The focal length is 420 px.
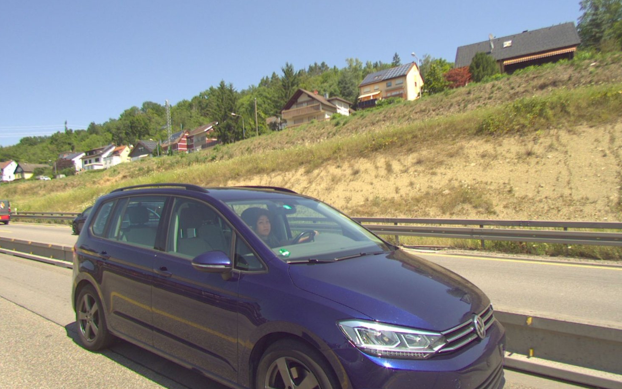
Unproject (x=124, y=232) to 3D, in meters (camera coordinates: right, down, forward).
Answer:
(-2.32, 0.45, 5.11)

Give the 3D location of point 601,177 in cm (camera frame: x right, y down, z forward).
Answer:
(1026, -59, 1544)

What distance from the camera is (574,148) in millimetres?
17385

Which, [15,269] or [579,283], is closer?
[579,283]

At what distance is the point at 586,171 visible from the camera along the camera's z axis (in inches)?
629

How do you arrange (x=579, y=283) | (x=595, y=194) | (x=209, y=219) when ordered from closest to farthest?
(x=209, y=219), (x=579, y=283), (x=595, y=194)

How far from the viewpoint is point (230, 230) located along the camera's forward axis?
17.1 feet

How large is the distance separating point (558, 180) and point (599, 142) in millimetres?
2829

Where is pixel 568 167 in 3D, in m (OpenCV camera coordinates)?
(9.75, -1.00, 16.51)

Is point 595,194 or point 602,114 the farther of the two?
point 602,114

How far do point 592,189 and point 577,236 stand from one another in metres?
5.98

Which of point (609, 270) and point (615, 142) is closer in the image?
point (609, 270)

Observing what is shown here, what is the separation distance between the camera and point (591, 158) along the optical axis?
16416mm

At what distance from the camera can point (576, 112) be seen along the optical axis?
19.4 metres

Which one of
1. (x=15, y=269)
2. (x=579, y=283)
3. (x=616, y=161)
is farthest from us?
(x=616, y=161)

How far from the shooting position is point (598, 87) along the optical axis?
20755 millimetres

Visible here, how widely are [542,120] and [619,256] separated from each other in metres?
11.5

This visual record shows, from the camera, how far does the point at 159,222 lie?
11.5 feet

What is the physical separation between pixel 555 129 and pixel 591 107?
6.43 feet

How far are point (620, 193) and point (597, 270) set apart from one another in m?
7.39

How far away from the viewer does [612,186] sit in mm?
14855

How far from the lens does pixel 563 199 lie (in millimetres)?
15101

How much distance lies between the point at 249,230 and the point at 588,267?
8069 millimetres
